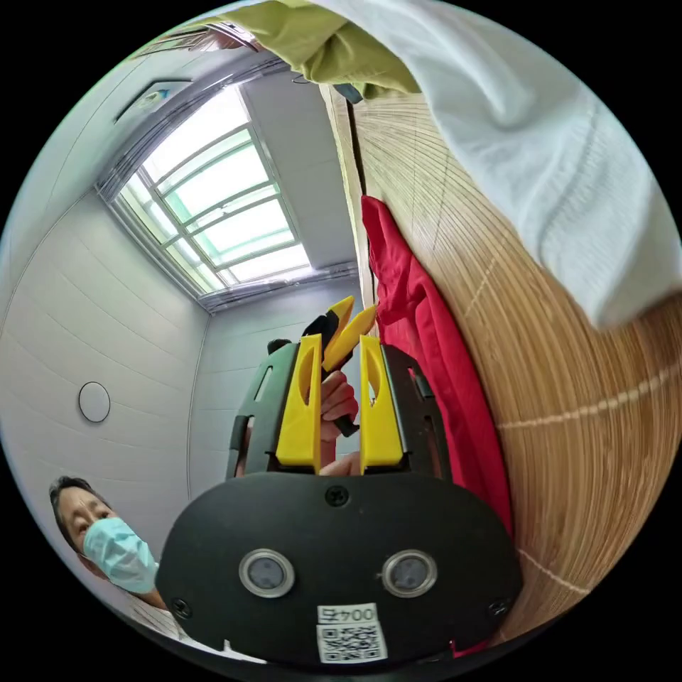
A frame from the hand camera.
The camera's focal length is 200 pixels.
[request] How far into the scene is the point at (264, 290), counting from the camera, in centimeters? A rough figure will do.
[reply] 304 centimeters
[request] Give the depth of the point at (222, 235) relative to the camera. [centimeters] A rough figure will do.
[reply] 231 centimeters
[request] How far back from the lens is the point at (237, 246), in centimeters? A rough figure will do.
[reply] 252 centimeters
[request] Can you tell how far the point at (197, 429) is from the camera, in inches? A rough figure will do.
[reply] 94 inches
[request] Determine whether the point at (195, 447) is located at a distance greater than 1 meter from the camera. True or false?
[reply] true
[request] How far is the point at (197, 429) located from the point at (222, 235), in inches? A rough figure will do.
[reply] 115 inches
